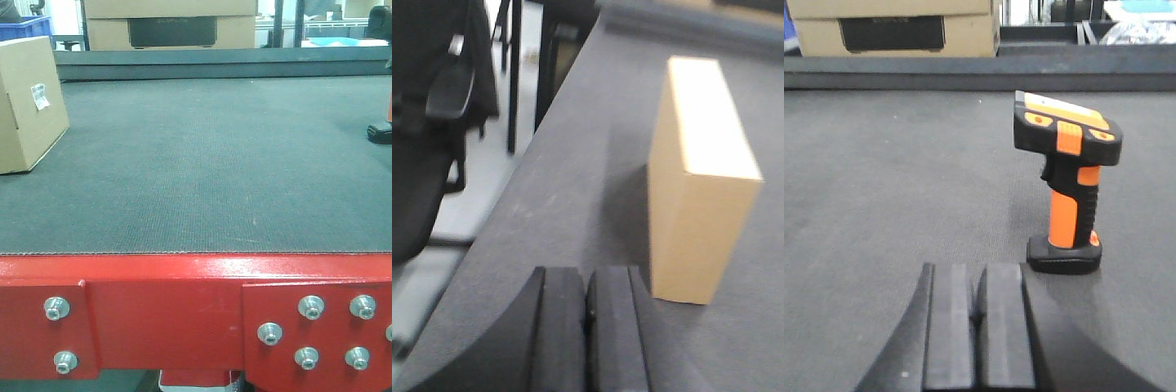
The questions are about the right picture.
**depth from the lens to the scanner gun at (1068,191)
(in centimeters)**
38.4cm from the camera.

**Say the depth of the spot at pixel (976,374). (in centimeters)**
Estimated at 7.6cm.

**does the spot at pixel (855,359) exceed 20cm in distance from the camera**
yep

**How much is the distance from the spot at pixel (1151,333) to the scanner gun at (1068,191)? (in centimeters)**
That's roughly 14.4cm.

